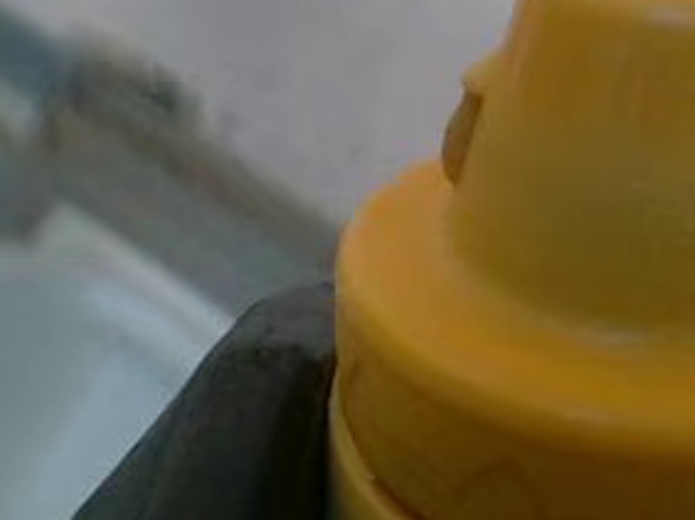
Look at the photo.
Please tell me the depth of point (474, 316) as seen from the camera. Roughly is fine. approx. 6cm
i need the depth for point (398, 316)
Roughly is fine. approx. 6cm
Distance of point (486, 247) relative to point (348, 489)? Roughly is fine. approx. 2cm
